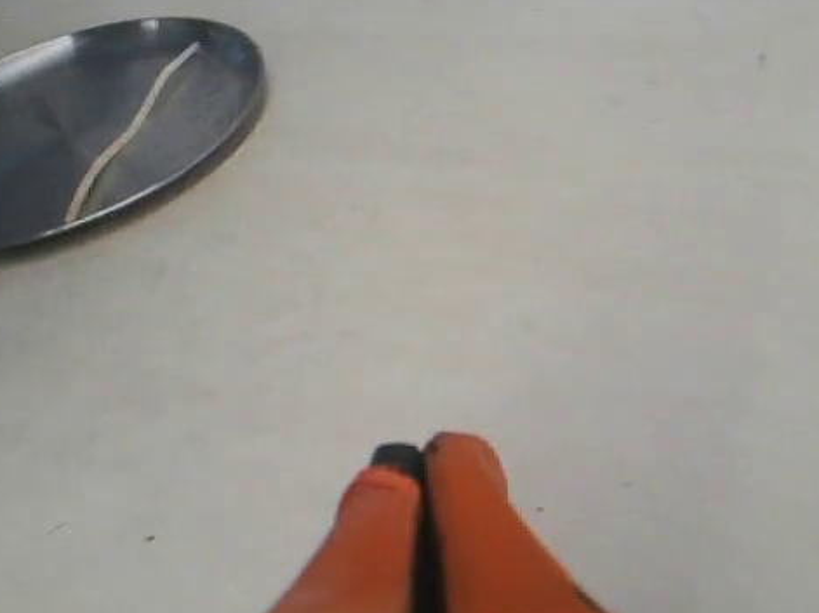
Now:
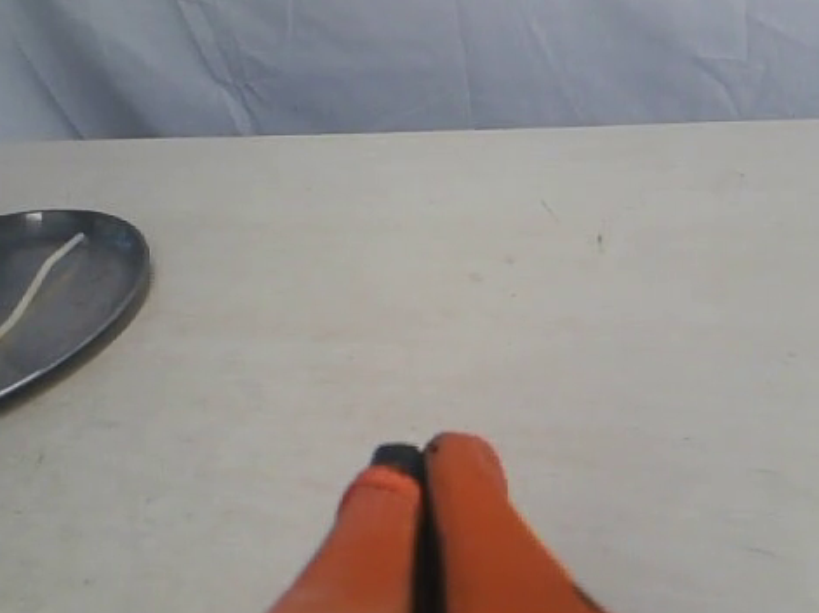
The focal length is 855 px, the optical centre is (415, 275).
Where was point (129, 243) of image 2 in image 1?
[243, 56]
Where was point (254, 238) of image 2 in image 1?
[372, 52]
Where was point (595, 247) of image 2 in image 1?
[758, 68]
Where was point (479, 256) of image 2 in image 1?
[620, 75]
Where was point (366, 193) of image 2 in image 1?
[494, 3]
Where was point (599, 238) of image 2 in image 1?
[762, 58]
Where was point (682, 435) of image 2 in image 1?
out of view
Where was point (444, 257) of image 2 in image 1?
[580, 77]
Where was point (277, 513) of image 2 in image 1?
[395, 340]
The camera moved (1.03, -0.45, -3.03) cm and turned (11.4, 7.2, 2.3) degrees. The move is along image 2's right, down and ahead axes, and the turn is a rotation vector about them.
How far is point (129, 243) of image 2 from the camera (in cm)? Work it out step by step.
Same point in image 1: (243, 56)
Lens distortion: small
With the camera's turn undone = (243, 56) rotated by (-11.4, -7.2, -2.3) degrees = (129, 236)
Disparity in y = 236 - 243 = -7 px, too small to triangulate
Depth ≈ 59.9 cm
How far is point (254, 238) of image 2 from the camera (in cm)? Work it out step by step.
Same point in image 1: (372, 52)
Lens distortion: small
With the camera's turn undone = (372, 52) rotated by (-11.4, -7.2, -2.3) degrees = (260, 229)
Disparity in y = 229 - 238 = -9 px, too small to triangulate
Depth ≈ 60.0 cm
